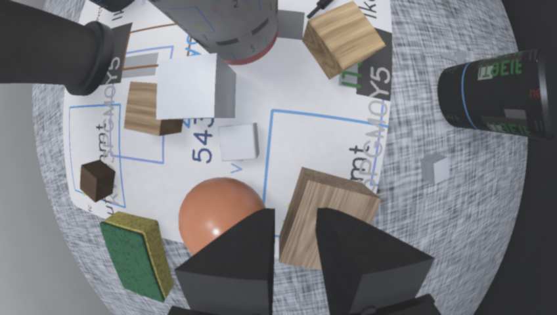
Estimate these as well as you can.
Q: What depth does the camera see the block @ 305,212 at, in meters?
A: roughly 0.134 meters
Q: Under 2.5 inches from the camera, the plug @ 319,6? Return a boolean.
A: false
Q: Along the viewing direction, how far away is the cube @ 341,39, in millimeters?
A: roughly 111 millimeters
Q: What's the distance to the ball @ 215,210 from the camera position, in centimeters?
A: roughly 11.2 centimeters
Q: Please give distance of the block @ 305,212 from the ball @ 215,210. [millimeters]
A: roughly 60 millimeters
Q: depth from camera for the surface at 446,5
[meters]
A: roughly 0.132 meters
